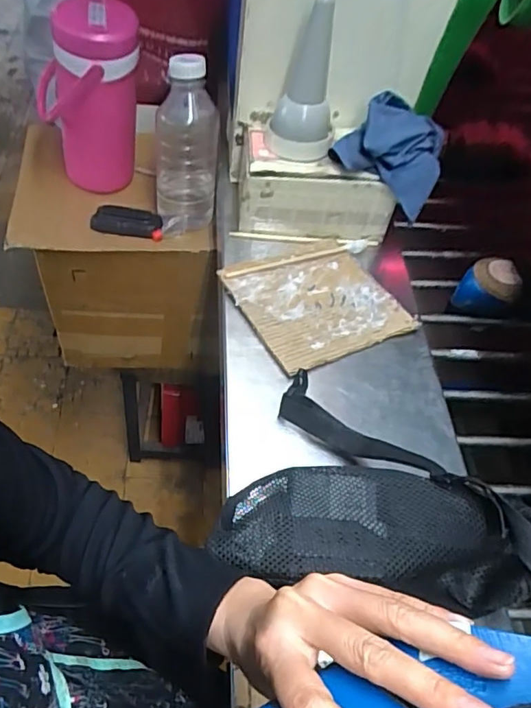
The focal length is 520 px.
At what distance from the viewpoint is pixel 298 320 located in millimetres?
642

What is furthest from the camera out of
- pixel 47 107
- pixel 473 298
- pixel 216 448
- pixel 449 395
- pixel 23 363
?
pixel 23 363

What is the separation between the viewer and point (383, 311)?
0.668 meters

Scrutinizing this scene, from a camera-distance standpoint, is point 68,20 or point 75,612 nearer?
point 75,612

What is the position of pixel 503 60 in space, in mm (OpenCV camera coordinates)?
(415, -512, 1146)

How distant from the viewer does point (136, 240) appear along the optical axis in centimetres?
84.2

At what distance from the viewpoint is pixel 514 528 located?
0.390m

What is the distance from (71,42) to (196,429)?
2.659ft

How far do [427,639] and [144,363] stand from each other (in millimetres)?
888

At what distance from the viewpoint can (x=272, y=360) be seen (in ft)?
1.956

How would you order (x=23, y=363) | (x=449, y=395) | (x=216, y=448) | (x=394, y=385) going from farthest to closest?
(x=23, y=363)
(x=216, y=448)
(x=449, y=395)
(x=394, y=385)

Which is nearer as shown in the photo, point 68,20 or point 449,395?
point 449,395

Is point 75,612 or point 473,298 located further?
point 473,298

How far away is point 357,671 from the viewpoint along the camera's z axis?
0.672 ft

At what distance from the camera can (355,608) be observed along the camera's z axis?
0.231 meters

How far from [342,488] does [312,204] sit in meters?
0.423

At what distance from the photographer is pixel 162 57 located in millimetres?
1009

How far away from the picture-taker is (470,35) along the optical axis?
75.9cm

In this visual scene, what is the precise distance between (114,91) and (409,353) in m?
0.558

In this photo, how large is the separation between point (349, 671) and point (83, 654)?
0.867ft

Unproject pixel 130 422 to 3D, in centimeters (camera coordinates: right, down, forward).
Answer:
(-34.8, 18.1, 128.8)

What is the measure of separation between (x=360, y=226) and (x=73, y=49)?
455 mm

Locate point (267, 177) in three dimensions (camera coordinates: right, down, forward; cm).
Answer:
(-0.4, -20.6, 69.6)
